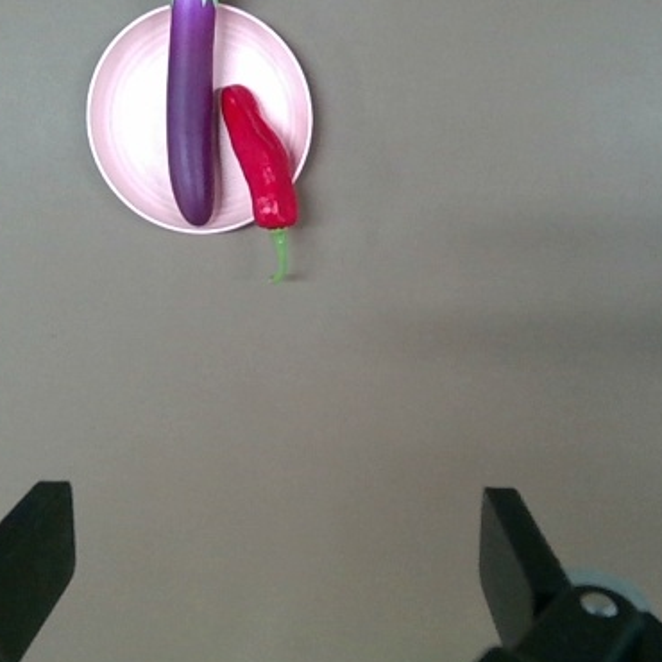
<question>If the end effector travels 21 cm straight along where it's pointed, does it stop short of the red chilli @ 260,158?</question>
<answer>yes</answer>
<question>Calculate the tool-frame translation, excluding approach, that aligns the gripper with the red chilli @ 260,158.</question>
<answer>left 4.3 cm; up 11.5 cm</answer>
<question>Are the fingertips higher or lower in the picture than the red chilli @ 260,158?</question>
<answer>lower</answer>
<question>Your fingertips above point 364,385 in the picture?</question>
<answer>no</answer>
